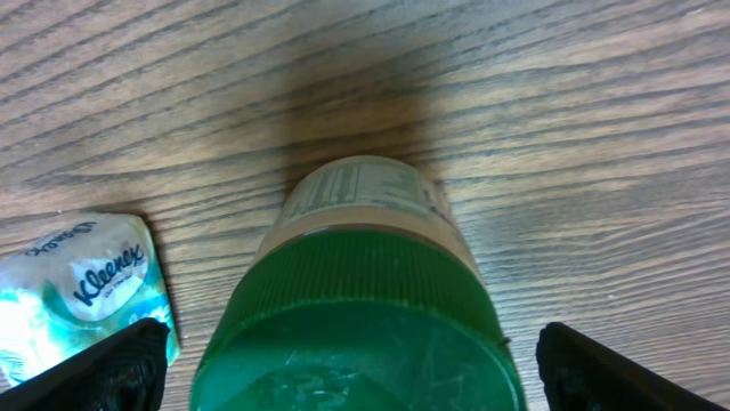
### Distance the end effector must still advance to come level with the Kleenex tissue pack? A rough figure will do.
Approx. 22 millimetres.

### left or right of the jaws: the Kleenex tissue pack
Left.

